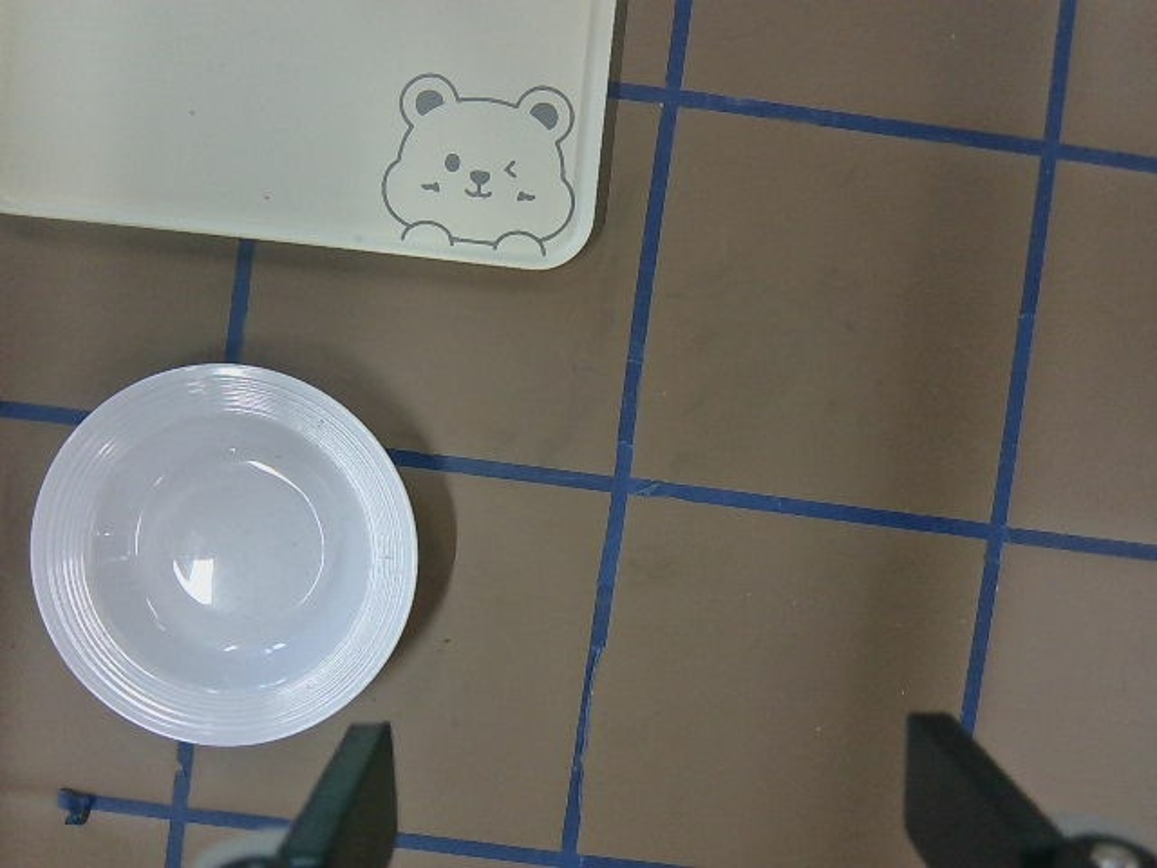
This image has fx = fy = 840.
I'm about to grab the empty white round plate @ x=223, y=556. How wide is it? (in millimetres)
Approx. 221 millimetres
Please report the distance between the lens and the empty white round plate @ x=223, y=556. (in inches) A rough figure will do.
Approx. 20 inches
